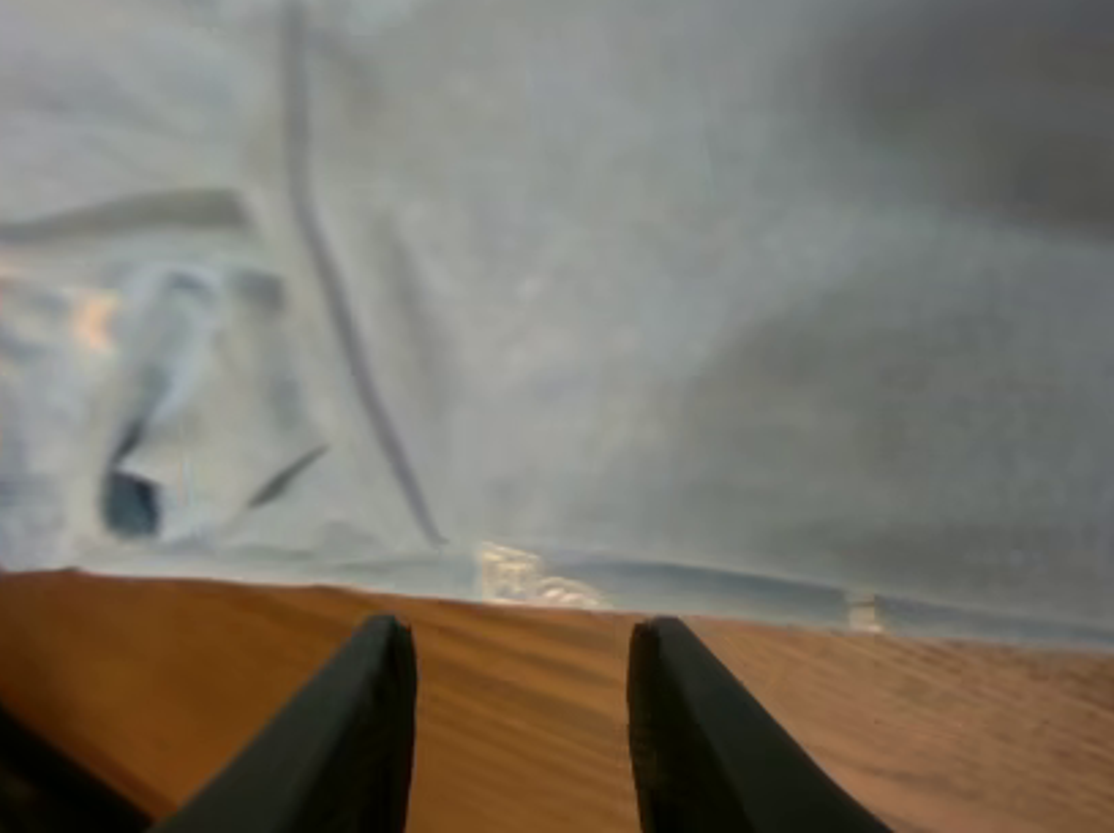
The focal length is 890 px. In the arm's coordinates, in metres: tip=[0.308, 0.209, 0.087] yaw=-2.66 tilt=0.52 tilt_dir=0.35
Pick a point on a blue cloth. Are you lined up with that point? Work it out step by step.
Blue cloth: pixel (685, 232)
Going straight down, the gripper lands at: (759, 375)
Gap right in the image ≈ -0.017 m
Gap up in the image ≈ 0.026 m
Image right, in the arm's axes = (cos(yaw), sin(yaw)) = (cos(-2.66), sin(-2.66)) = (-0.886, -0.463)
Image up, in the arm's axes = (-sin(yaw), cos(yaw)) = (0.463, -0.886)
Move = gap right × image right + gap up × image up = -0.017 × (-0.886, -0.463) + 0.026 × (0.463, -0.886) = (0.027, -0.015) m
New position = tip + move = (0.308, 0.209) + (0.027, -0.015) = (0.335, 0.194) m
Distance to move = √(0.027² + (-0.015)²) = 0.031 m
Lined up (within 0.02 m)? 0.031 ≥ 0.02, so no
